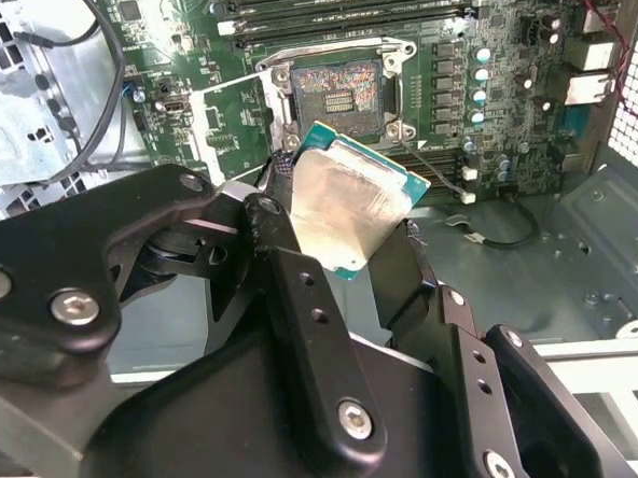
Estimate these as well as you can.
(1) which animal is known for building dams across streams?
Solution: beavers are known for building dams across streams.
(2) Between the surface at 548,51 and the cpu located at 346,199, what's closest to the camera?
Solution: The cpu located at 346,199.
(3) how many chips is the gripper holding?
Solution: it's holding one chip.
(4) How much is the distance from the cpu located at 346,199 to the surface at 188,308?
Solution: 0.172 meters.
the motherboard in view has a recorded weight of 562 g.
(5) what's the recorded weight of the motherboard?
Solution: 562 g
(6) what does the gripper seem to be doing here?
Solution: removing or installing a cpu
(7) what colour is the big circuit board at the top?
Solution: green
